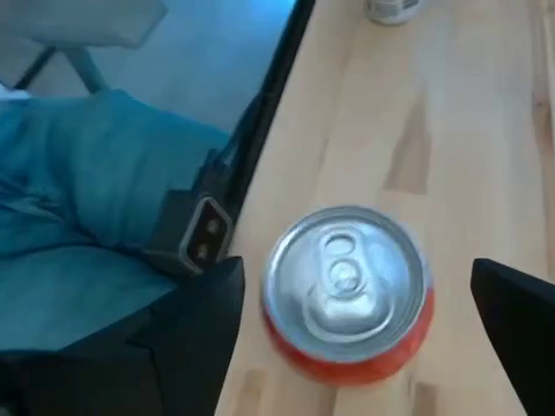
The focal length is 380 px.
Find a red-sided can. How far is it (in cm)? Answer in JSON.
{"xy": [349, 296], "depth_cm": 12.5}
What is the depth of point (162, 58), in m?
1.37
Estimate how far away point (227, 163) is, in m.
0.29
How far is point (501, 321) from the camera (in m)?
0.09
